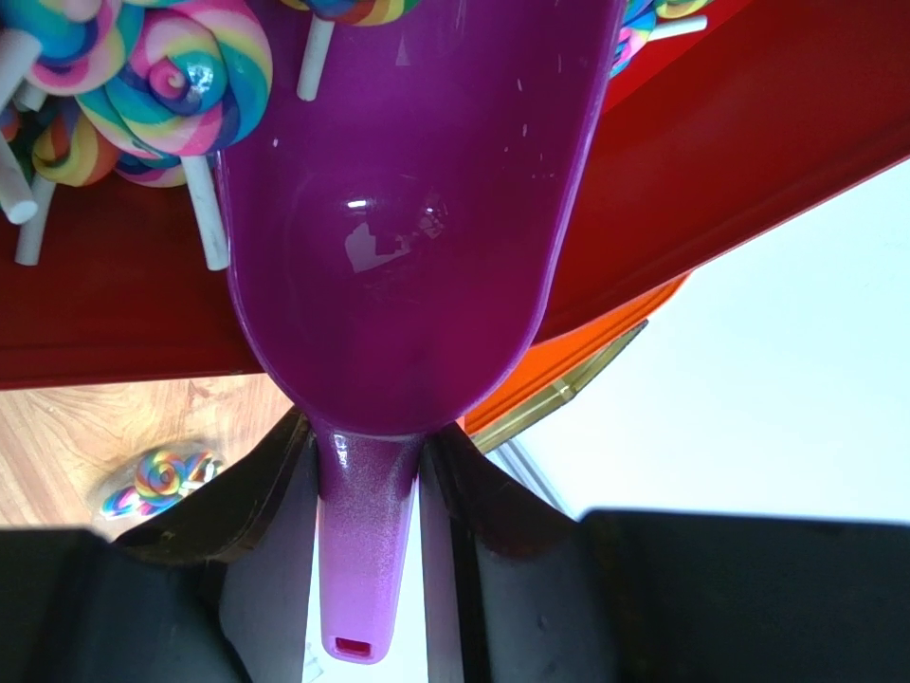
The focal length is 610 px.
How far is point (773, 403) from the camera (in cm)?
57.8
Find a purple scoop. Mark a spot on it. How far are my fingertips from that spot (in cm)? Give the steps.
Where the fingertips would meet: pixel (362, 410), depth ≈ 14.9 cm
Purple scoop: pixel (399, 181), depth ≈ 11.0 cm
Forward = object depth - fingertip depth = 11.0 - 14.9 = -3.9 cm
Right of the fingertips ≈ 0.7 cm
Down from the fingertips ≈ -4.5 cm
Total distance = sqrt(forward^2 + right^2 + down^2) = sqrt((-3.9)^2 + 0.7^2 + (-4.5)^2) = 6.0 cm
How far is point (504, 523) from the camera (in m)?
0.075
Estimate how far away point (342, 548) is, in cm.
12.5
